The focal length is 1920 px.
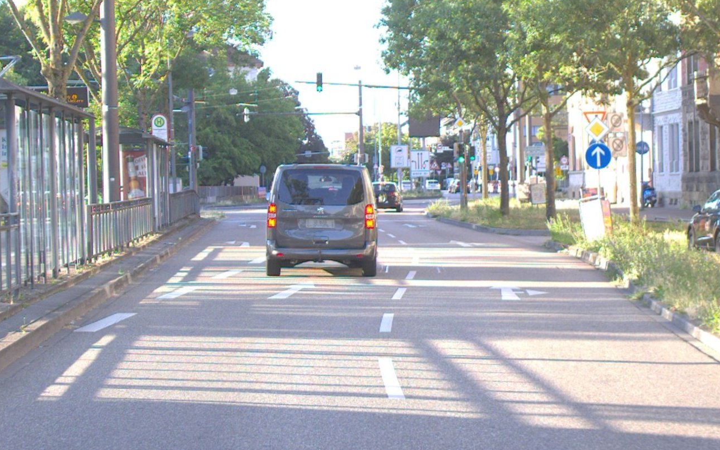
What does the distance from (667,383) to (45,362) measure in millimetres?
5087

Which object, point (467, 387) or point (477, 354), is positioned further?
point (477, 354)

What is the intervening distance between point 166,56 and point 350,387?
43257 millimetres

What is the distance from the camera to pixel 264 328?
19.4 metres

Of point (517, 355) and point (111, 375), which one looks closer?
point (111, 375)

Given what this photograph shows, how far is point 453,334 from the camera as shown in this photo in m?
19.1

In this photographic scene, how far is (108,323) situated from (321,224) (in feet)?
36.3

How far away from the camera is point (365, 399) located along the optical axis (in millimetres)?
13542

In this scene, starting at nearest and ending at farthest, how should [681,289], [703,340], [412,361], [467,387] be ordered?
[467,387], [412,361], [703,340], [681,289]

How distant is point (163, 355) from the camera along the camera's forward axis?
16663 mm

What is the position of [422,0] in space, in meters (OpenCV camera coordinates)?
(2.19, -7.78, 66.94)

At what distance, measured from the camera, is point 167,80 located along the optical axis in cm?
5676

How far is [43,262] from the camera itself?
23487 millimetres

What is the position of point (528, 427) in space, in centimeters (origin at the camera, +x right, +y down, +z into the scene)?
(106, 127, 1213)

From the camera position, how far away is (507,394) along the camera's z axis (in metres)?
14.2

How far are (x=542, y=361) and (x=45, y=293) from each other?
7.37m

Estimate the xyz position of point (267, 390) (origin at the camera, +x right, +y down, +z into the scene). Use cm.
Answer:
(-67, 120, 1401)

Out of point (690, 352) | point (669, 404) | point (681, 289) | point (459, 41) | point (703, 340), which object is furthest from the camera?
point (459, 41)

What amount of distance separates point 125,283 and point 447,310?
597 cm

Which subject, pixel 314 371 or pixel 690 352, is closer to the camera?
pixel 314 371

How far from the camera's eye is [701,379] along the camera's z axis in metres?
15.2

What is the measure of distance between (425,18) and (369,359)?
50.8 meters

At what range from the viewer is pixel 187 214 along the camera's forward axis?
55780mm
